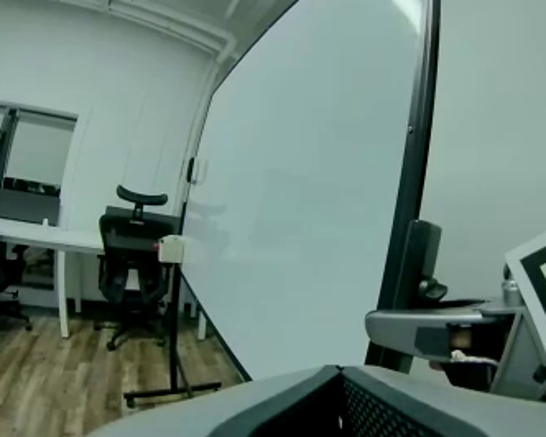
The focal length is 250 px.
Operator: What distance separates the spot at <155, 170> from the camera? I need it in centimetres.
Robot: 252.2 centimetres.
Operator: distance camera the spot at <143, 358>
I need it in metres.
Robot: 1.648 metres.
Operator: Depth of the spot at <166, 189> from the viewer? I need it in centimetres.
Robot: 257.9 centimetres.
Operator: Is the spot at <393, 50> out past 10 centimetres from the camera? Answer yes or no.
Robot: Yes.
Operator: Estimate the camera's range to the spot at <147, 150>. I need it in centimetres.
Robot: 248.2 centimetres.
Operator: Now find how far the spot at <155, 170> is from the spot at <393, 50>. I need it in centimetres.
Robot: 265.1 centimetres.
